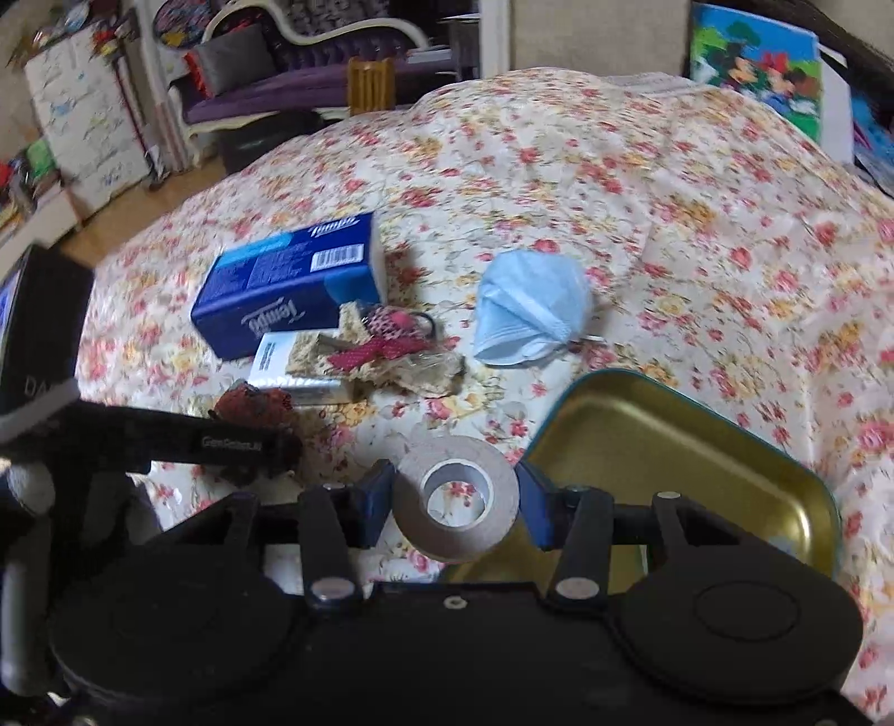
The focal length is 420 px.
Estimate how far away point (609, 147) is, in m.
0.421
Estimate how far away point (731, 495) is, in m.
0.206
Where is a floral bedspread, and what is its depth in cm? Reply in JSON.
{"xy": [733, 256], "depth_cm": 35.4}
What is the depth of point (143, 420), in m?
0.115
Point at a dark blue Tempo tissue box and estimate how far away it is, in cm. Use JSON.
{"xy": [290, 281], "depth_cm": 28.1}
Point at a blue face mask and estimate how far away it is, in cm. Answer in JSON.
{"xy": [532, 306], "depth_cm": 26.2}
